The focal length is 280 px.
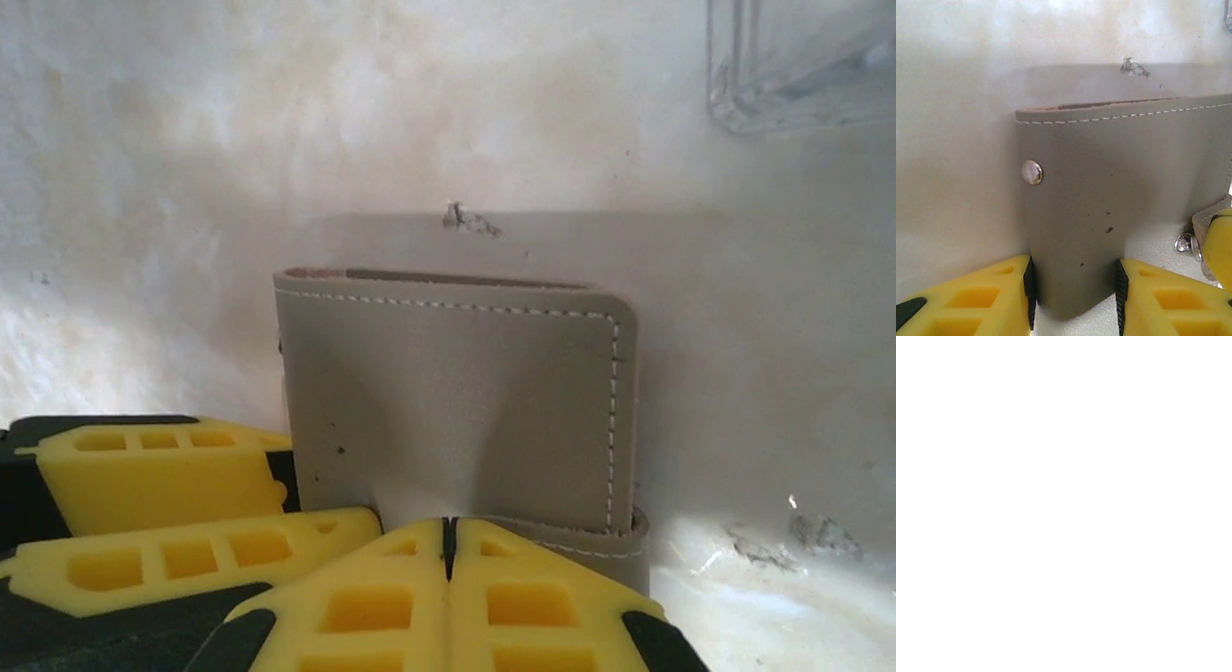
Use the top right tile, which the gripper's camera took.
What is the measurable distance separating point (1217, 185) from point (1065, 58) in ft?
0.240

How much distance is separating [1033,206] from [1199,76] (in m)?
0.082

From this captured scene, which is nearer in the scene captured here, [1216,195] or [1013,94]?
[1013,94]

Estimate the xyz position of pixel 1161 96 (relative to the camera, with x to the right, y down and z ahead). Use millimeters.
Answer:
(36, -26, 100)

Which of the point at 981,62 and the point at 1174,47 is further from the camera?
the point at 1174,47

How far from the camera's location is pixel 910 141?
0.229 feet

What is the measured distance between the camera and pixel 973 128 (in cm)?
7.6

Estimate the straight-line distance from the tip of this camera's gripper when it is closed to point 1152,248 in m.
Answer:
0.028

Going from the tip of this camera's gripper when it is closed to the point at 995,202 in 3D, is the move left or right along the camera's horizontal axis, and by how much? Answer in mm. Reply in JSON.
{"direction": "left", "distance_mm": 25}

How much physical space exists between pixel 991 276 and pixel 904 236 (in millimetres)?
26

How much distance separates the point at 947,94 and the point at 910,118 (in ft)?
0.035

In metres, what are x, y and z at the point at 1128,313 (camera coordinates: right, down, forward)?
(0.017, 0.039, 0.073)

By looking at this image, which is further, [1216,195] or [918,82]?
[1216,195]

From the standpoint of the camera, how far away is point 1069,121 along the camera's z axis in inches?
2.63

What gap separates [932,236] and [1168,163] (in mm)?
74

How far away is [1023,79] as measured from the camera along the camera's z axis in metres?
0.078

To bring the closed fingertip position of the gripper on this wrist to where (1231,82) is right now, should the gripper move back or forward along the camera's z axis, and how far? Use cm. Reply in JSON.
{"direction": "forward", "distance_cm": 2.1}

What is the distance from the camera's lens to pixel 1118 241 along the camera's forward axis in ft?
0.281

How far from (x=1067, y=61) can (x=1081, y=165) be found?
0.033 m

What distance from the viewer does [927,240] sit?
7.8 centimetres

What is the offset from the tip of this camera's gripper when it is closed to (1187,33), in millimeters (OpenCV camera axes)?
(40, -84, 4)

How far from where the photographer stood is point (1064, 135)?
6.7 centimetres

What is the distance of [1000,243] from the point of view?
8.8 centimetres

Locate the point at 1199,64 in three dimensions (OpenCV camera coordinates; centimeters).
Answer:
(5.3, -4.0, 10.4)

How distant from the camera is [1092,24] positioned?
0.082 m
